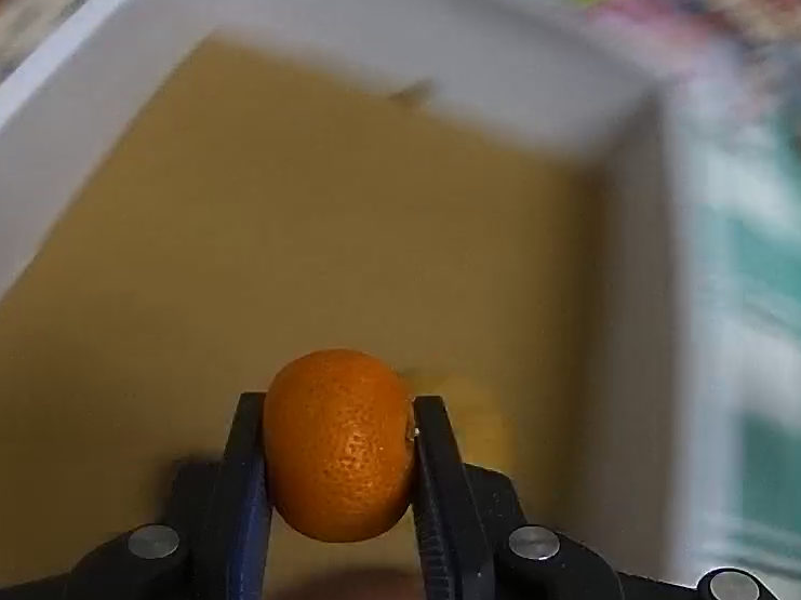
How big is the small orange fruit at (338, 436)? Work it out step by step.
Real span ≈ 3.1 cm
Opposite edges: (338, 349), (338, 542)
Span in pixels = 542 - 349 = 193 px
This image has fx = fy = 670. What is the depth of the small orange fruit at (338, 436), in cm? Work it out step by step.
Distance from the camera = focal length · real span / span in pixels = 670 · 3.1 / 193 = 10.8 cm
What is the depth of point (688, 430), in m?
0.219
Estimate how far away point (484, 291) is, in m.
0.346
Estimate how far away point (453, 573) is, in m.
0.072
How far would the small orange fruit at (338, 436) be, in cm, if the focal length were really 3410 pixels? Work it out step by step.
Distance from the camera = focal length · real span / span in pixels = 3410 · 3.1 / 193 = 54.8 cm
